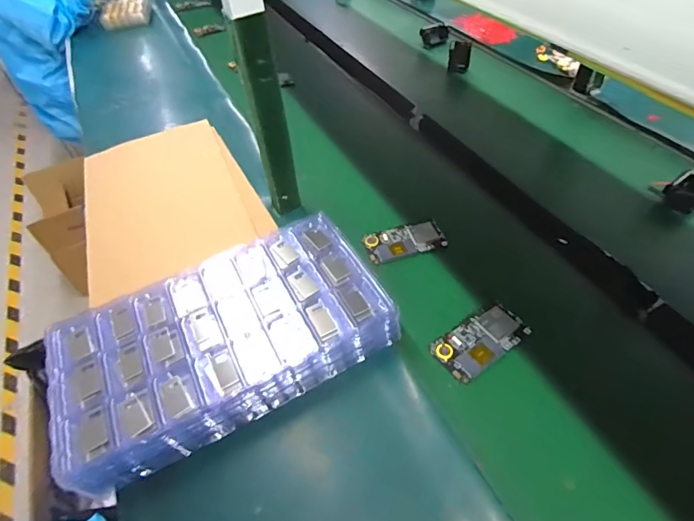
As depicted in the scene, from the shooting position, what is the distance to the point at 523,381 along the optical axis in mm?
610

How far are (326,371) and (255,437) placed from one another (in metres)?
0.111

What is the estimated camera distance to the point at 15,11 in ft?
4.359

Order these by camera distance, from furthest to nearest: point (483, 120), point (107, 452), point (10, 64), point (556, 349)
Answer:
point (10, 64) → point (483, 120) → point (556, 349) → point (107, 452)

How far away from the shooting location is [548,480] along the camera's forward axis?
55.2 centimetres

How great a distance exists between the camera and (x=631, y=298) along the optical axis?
0.563 m

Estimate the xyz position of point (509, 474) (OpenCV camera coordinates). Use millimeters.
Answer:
(219, 289, 585)

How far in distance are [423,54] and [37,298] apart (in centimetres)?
162.3

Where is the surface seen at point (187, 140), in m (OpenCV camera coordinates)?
(-0.325, -0.244, 0.882)

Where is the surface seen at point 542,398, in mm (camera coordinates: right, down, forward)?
(265, 187, 587)

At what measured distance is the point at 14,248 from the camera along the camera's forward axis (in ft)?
6.025

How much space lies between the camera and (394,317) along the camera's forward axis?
516 mm

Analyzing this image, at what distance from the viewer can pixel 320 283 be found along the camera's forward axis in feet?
1.811

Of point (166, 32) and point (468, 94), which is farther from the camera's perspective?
point (166, 32)

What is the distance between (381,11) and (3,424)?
1754 mm

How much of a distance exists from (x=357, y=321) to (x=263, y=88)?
1.064 feet

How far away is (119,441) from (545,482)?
0.509 meters

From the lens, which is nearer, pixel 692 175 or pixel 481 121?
pixel 692 175

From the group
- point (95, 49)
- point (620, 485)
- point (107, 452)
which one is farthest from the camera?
point (95, 49)

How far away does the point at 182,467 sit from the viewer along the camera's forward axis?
0.482 m

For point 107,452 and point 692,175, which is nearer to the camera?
point 107,452

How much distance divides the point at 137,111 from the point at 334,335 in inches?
36.24

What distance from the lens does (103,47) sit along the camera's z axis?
4.418ft
